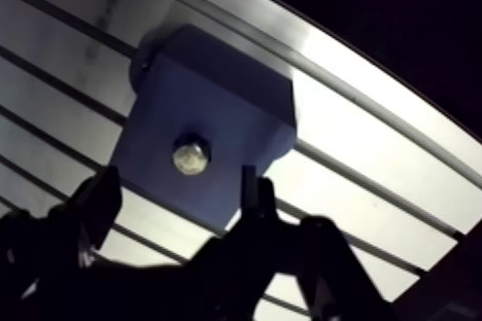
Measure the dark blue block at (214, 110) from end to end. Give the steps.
Actual span: about 9.7 cm
Opposite edges: (163, 203), (246, 56)
Span in pixels = sqrt((246 - 163)^2 + (203 - 56)^2) = 169 px
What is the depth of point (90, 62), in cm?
25.4
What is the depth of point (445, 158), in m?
0.273
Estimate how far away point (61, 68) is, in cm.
25.7
